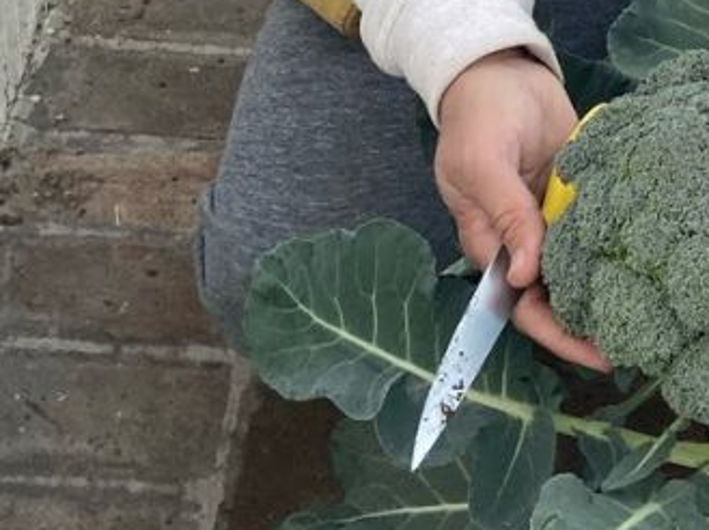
In camera coordinates, the knife has a depth of 1.28 m.
Between the point at x=369, y=169 and the point at x=216, y=72, the object deeper in the scene is the point at x=216, y=72.
The Euclidean distance from the point at x=369, y=169 to the knife near x=481, y=326 measures 0.32 m.
A straight line from the point at x=216, y=72 to the point at x=274, y=147 would be 0.45 m long.
By my estimate, the point at x=274, y=147 is 1.57 m from the camera.
The point at x=24, y=270 is at a depth of 1.80 m.
